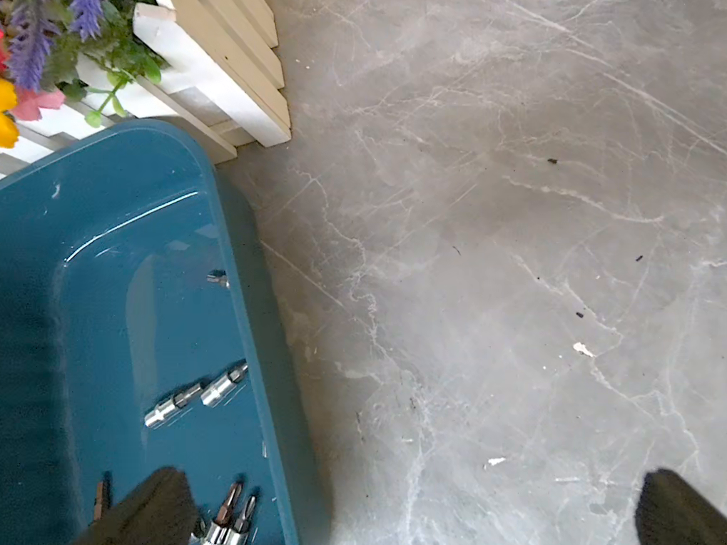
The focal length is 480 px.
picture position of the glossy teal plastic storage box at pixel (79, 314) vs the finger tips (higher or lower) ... higher
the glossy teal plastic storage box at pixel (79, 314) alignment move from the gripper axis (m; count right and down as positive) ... [-0.207, 0.096]
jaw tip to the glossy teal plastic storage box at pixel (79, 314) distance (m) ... 0.291
